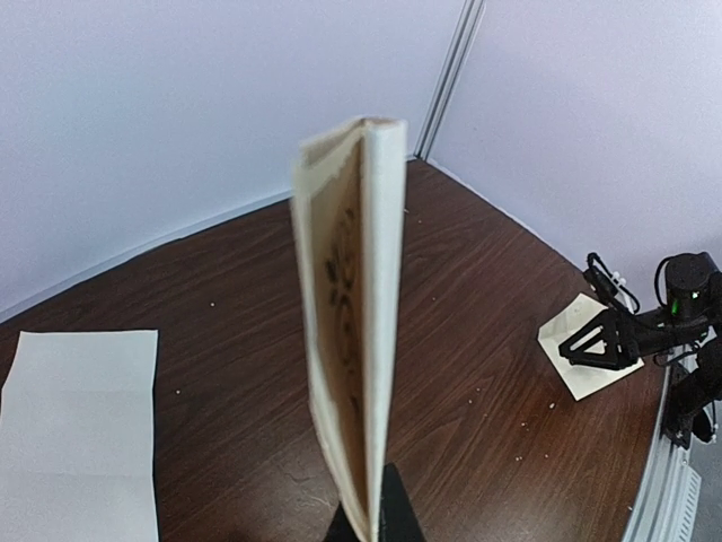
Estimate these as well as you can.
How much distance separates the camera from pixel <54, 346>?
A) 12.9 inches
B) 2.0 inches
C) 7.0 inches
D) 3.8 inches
A
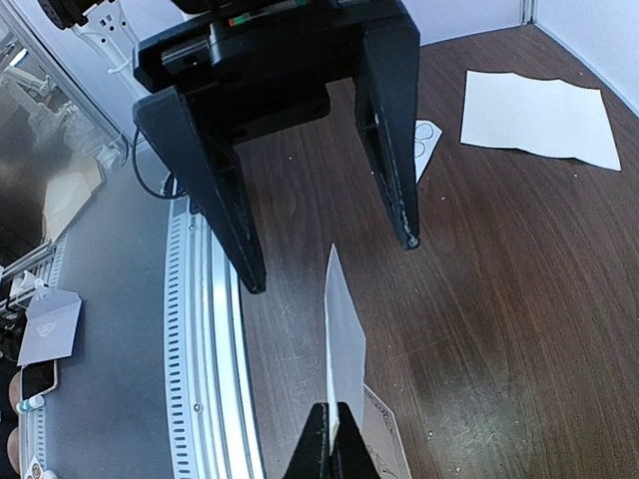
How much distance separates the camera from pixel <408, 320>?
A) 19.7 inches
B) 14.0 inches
B
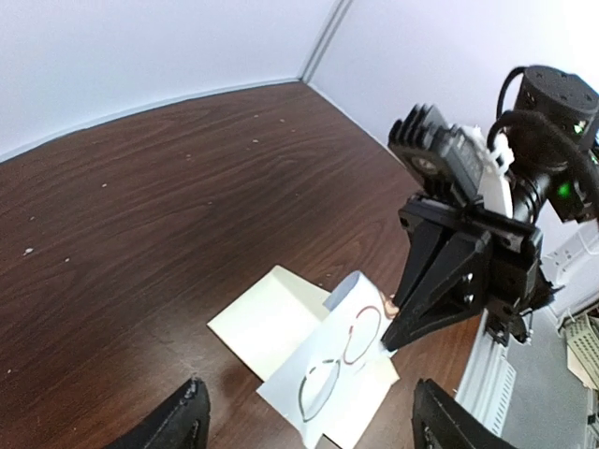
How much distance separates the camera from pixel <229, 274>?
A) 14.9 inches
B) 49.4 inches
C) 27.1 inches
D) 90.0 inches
A
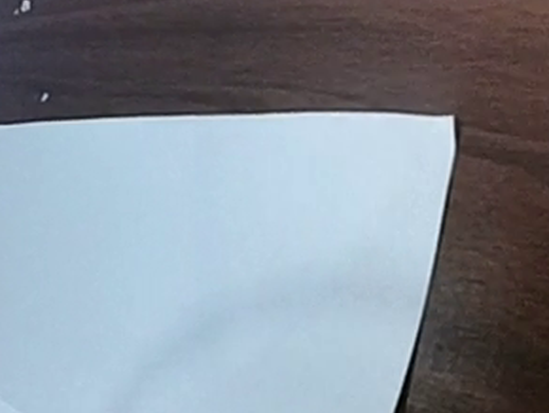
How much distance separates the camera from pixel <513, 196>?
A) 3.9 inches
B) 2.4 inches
A
